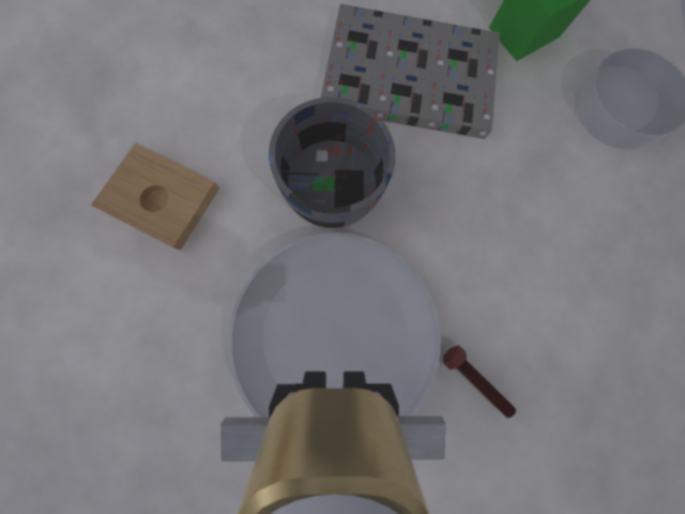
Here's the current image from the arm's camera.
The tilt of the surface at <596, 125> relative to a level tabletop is 87 deg.
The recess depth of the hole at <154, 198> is 0.9 cm.
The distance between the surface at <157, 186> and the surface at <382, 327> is 24.2 cm.
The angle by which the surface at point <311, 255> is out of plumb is 64 deg.
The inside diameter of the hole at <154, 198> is 2.5 cm.
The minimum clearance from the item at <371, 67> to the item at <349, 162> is 2.9 cm.
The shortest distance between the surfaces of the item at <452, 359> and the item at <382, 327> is 0.9 cm.
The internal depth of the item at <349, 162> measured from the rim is 5.0 cm.
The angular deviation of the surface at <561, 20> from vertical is 0 deg.
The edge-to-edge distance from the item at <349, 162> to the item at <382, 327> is 0.6 cm.
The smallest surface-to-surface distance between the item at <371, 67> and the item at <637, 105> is 9.3 cm.
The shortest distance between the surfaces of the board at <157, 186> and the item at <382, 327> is 7.3 cm.
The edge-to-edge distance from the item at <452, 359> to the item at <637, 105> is 26.6 cm.
